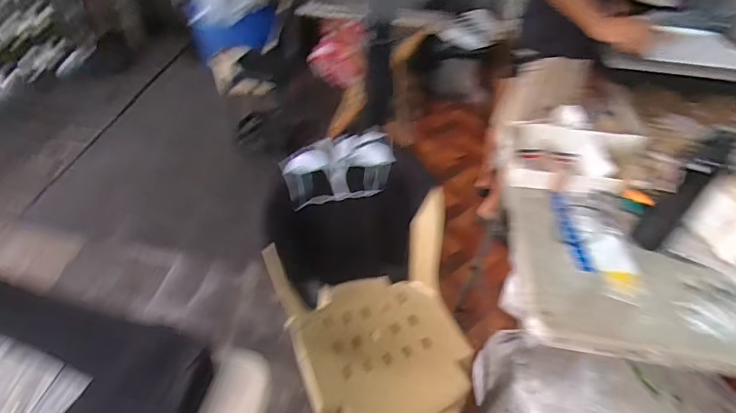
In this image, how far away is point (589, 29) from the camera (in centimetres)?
136.6

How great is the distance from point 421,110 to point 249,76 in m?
1.016

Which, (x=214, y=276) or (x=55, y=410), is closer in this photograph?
(x=55, y=410)

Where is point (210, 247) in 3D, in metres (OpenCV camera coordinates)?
(-0.687, 0.177, 1.868)

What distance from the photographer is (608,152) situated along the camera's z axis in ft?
3.152

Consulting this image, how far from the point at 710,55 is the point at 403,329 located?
1308 mm

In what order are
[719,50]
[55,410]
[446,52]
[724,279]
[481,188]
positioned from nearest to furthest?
1. [55,410]
2. [724,279]
3. [719,50]
4. [481,188]
5. [446,52]

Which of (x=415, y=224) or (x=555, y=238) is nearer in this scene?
(x=555, y=238)

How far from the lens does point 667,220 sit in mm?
864

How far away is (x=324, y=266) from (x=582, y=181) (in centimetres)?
66.6

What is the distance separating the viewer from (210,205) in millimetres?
1964

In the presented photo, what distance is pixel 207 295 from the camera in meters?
1.596

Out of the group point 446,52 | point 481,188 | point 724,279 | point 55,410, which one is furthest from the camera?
point 446,52

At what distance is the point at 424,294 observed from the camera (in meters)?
1.143

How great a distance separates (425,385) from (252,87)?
1.744m

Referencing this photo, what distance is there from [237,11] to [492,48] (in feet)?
5.007

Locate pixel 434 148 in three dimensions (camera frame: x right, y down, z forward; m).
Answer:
(0.355, -0.311, 2.274)

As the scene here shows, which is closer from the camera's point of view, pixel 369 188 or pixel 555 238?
pixel 555 238

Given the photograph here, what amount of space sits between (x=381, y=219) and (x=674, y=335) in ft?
2.148

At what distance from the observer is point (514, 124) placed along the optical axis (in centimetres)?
104.4

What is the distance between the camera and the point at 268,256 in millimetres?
964

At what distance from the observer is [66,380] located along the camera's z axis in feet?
2.025

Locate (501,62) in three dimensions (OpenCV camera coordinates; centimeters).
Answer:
(79.8, -86.3, 256.3)
